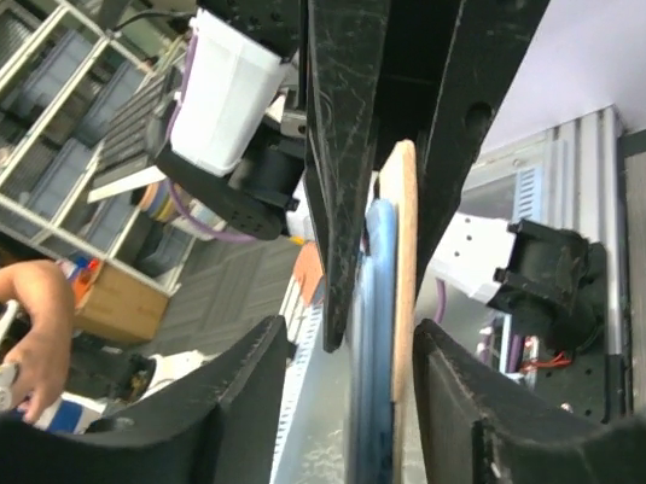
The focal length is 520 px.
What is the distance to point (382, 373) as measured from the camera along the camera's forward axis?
113 mm

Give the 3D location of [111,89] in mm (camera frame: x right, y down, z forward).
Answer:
(-1545, -1115, 3982)

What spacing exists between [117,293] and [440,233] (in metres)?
3.589

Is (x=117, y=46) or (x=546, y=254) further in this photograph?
(x=117, y=46)

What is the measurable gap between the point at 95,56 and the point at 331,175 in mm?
4252

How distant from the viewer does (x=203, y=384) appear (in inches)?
3.68

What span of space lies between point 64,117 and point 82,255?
99.1 cm

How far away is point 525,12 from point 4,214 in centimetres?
376.3

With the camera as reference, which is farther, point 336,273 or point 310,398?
point 310,398

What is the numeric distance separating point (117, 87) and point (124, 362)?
3472 mm

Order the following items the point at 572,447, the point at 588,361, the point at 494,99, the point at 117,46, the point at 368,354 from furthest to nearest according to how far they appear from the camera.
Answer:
the point at 117,46, the point at 588,361, the point at 494,99, the point at 368,354, the point at 572,447

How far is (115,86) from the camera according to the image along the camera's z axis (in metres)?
4.005

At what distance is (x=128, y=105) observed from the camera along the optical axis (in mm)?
836

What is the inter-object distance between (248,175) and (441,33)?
332 millimetres

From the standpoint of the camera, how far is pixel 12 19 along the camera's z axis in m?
3.703

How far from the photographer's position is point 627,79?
61.1 cm

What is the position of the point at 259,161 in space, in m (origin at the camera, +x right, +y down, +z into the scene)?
(-0.055, -0.070, 0.467)

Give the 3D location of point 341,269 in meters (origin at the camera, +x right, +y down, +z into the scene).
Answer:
(0.006, 0.009, 0.158)

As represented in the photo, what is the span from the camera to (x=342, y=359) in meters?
0.754

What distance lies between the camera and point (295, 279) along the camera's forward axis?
0.964m

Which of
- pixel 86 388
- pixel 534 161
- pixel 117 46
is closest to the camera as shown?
pixel 534 161

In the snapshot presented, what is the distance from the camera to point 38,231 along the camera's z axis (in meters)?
3.397

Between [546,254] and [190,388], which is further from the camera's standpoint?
[546,254]
